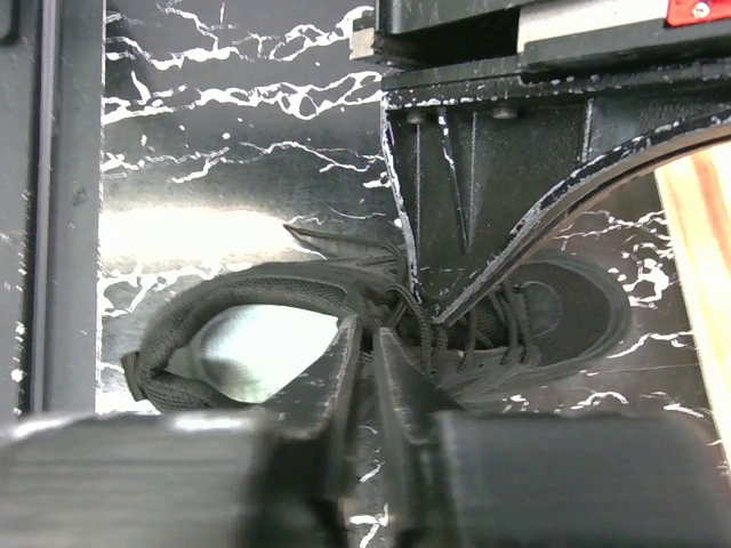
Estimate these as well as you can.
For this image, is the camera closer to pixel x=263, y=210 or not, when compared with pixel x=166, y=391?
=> no
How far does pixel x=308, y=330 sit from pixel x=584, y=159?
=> Roughly 6.3 inches in a straight line.
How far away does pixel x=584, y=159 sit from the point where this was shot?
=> 4.2 inches or so.
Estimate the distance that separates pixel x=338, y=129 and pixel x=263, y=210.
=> Estimated: 3.1 inches.
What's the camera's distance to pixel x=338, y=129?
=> Around 12.5 inches.
